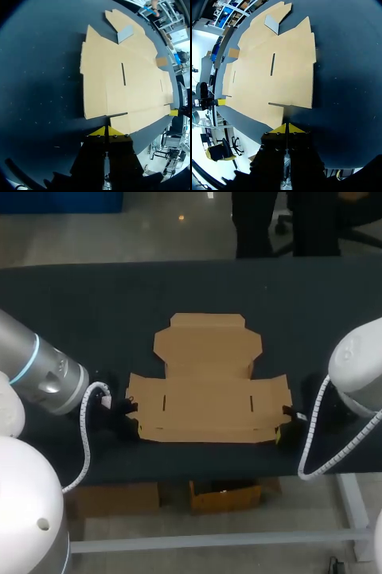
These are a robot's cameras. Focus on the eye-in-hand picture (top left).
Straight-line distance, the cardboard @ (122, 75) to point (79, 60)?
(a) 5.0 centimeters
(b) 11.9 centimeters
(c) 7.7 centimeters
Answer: (c) 7.7 centimeters
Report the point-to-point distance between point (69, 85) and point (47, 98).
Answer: 3.1 centimeters.
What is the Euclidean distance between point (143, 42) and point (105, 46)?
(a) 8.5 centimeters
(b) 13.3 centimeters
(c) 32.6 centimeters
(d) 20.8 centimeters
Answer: (d) 20.8 centimeters
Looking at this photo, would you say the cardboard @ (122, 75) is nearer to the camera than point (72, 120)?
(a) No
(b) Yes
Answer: (a) No
